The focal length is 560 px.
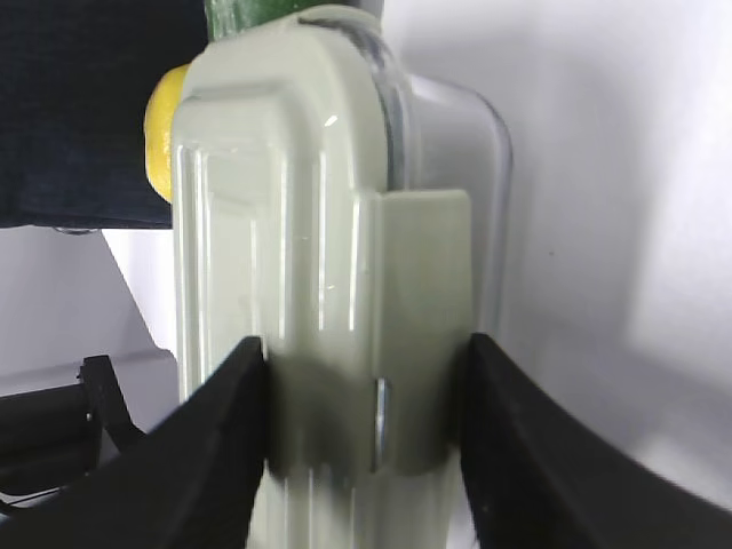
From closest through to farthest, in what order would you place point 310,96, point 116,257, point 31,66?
point 310,96 < point 31,66 < point 116,257

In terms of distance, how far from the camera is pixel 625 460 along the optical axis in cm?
7.4

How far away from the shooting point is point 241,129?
112 mm

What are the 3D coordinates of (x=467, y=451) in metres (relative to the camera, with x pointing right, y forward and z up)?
(0.019, 0.109, -0.038)

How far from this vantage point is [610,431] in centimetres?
12.1

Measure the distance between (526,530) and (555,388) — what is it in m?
0.062

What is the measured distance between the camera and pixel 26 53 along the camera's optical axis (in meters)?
0.235

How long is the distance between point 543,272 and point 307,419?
65 millimetres

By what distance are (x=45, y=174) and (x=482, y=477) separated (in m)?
0.250

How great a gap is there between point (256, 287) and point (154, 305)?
393mm

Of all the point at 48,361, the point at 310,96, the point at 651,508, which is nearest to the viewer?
the point at 651,508

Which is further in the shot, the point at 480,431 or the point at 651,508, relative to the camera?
the point at 480,431

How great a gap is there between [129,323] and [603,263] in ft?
3.311

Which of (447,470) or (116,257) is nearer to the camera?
(447,470)

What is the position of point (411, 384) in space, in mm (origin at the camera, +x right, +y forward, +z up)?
(7, 98, -23)

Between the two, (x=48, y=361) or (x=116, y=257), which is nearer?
(x=116, y=257)

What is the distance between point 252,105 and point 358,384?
0.055m

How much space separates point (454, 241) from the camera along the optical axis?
97 mm

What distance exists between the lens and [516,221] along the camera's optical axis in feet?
0.451

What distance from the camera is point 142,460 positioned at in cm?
7.5

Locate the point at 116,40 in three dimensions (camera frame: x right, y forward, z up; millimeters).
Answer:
(-112, 250, 94)

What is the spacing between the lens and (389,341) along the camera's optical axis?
9.4 centimetres

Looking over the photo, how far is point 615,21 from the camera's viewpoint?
0.111 metres
